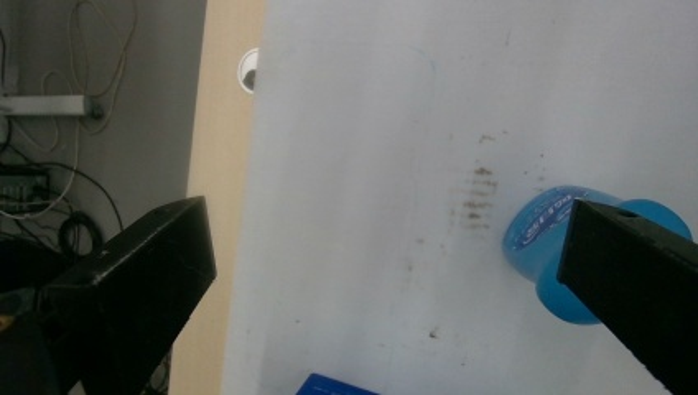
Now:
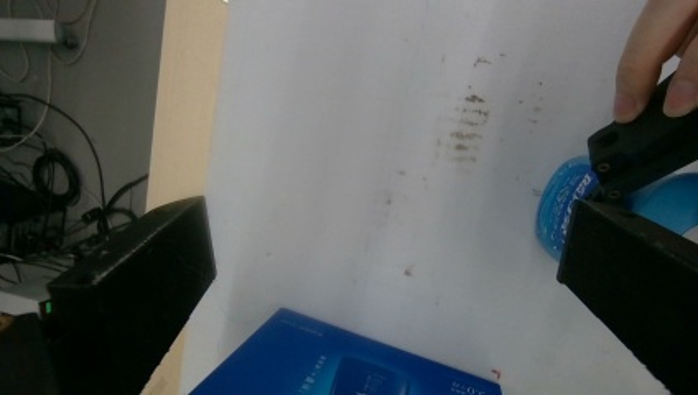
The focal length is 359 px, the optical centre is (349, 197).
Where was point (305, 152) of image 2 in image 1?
[328, 225]
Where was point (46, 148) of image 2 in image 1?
[72, 212]
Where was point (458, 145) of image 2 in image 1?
[471, 214]
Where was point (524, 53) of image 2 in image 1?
[524, 130]
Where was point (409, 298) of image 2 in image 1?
[435, 360]
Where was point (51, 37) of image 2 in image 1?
[80, 110]
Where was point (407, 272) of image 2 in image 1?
[432, 335]
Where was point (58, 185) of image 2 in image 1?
[82, 246]
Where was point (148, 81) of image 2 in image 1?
[168, 144]
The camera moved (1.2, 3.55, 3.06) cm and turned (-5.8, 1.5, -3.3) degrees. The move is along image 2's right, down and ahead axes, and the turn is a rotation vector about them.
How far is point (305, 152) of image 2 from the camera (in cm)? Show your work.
Match in image 1: (328, 225)
Lens distortion: small
Without the rotation = (328, 225) rotated by (5.8, -1.5, 3.3) degrees = (318, 187)
Shift in y = 187 − 152 = 35 px
Pixels from centre = 187 − 197 = -10 px
Depth = (focal length × move down − pixels from centre × move ahead) ÷ shift = (359 × 3.55 − (-10) × 3.06) ÷ 35 = (1274.45 − (-30.6)) ÷ 35 = 1305.05 ÷ 35 = 37.3 cm
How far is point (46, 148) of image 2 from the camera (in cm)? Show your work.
Match in image 1: (72, 212)
Lens distortion: small
Without the rotation = (72, 212) rotated by (5.8, -1.5, 3.3) degrees = (56, 159)
Shift in y = 159 − 148 = 11 px
Pixels from centre = 159 − 197 = -38 px
Depth = (focal length × move down − pixels from centre × move ahead) ÷ shift = (359 × 3.55 − (-38) × 3.06) ÷ 11 = (1274.45 − (-116.28)) ÷ 11 = 1390.73 ÷ 11 = 126.4 cm
